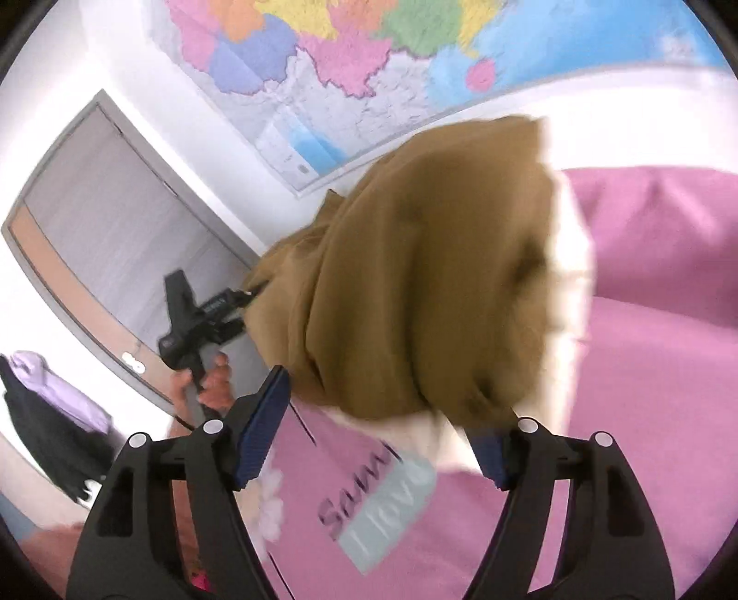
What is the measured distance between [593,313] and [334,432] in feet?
0.968

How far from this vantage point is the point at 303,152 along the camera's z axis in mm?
457

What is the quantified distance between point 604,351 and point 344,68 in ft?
1.260

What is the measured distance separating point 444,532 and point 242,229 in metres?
1.363

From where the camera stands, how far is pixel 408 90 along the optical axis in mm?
233

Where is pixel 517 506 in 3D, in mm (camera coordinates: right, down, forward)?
(33, 45, 42)

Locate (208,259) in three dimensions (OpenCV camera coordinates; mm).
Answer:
(-768, -197, 1196)

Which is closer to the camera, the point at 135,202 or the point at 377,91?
the point at 377,91

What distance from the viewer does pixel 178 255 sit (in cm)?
109.4

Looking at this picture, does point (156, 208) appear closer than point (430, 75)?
No

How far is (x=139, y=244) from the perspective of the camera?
3.136ft

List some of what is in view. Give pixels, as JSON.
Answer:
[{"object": "grey door", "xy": [106, 239]}]

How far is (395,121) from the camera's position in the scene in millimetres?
285

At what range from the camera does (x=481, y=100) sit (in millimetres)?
194

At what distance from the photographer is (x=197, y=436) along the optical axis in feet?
0.215

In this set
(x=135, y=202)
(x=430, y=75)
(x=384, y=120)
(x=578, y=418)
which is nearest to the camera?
(x=578, y=418)

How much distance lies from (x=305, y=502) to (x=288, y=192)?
65.3 centimetres

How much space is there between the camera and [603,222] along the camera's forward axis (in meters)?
0.171
